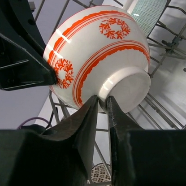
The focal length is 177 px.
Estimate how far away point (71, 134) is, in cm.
6.9
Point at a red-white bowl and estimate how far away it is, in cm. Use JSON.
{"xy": [96, 56], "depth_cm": 13.5}
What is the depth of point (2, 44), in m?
0.18
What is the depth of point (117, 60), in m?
0.14
